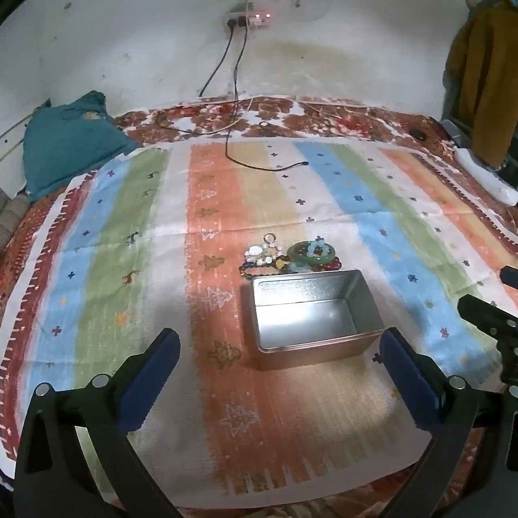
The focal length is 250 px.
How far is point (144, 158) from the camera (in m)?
0.57
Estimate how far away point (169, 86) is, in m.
0.75
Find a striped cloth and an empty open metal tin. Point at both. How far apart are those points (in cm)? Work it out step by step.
Striped cloth: pixel (116, 239), depth ≈ 37.7 cm
Empty open metal tin: pixel (350, 293), depth ≈ 32.4 cm
Offset in the image plane ≈ 40.4 cm
Depth offset = 37.7 - 32.4 = 5.3 cm
Total distance = √(offset in the image plane² + depth offset²) = √(40.4² + 5.3²) = 40.7 cm
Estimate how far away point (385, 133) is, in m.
0.89
